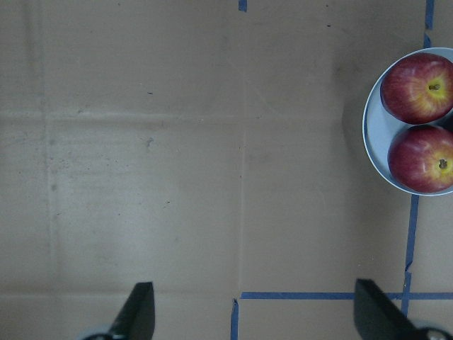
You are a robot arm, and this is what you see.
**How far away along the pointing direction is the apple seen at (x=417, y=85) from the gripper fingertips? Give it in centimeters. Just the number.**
20.7

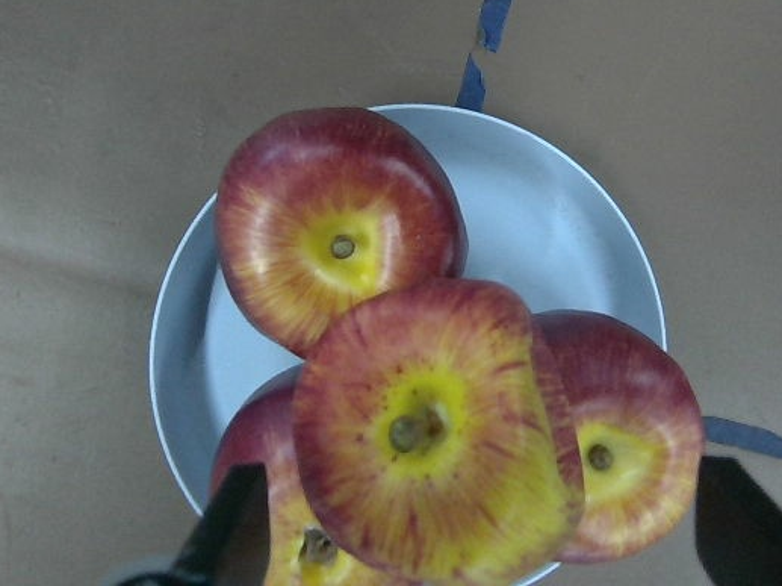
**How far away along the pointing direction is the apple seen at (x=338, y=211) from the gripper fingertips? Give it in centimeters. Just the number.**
3.7

